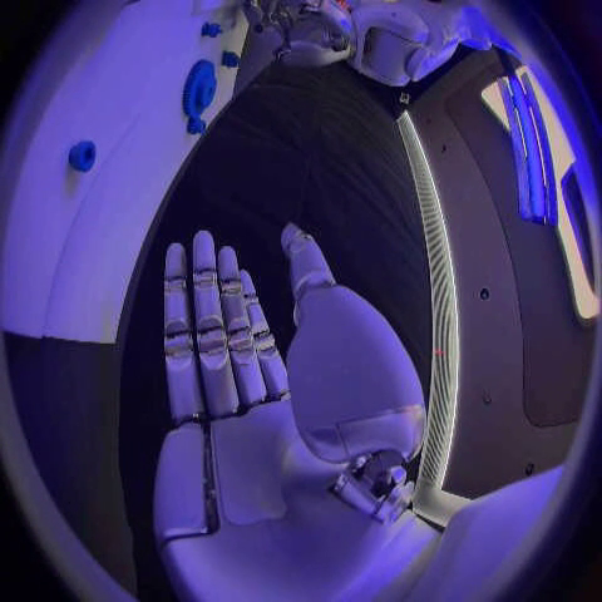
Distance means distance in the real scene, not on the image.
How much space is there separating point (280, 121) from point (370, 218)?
2.237 feet

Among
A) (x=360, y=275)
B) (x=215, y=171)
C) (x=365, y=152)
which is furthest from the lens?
(x=365, y=152)

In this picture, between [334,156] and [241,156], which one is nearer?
[241,156]

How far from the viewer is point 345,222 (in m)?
0.791

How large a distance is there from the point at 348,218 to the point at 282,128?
1.727 ft

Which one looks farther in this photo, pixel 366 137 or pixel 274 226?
pixel 366 137

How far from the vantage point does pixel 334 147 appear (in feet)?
2.850

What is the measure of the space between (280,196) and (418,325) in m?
1.071

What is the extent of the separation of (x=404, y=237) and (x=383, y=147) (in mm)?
817

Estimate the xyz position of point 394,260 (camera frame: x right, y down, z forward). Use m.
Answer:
(0.608, -0.209, 0.938)

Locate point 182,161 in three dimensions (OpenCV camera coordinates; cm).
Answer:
(-16.7, -16.4, 17.7)

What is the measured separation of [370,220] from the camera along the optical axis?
88.9cm

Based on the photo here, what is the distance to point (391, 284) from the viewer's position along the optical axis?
891 mm

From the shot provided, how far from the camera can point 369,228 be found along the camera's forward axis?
2.858ft

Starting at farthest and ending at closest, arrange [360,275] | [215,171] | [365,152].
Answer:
[365,152], [360,275], [215,171]

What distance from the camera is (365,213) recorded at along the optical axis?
877 millimetres

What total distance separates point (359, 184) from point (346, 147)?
0.268m

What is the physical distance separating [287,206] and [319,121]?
706mm

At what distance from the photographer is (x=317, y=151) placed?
79.3 cm

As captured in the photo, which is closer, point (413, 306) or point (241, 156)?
point (241, 156)

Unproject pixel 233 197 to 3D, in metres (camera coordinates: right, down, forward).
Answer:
(-0.229, -0.301, 0.536)

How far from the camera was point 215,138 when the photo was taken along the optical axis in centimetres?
52.0

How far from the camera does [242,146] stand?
1.895 feet
